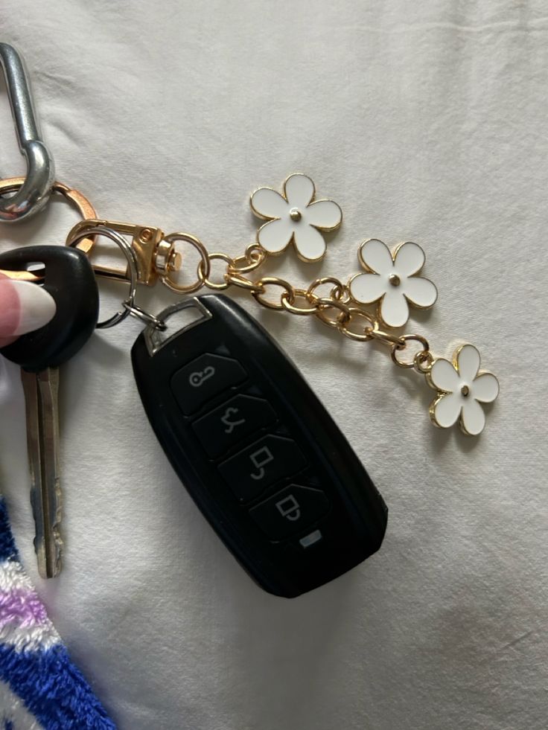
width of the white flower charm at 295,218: 2.2 cm
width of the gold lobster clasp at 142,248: 1.4 cm
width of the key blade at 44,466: 0.7 cm
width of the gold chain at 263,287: 1.1 cm
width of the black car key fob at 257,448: 3.6 cm
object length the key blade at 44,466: 5.0 cm
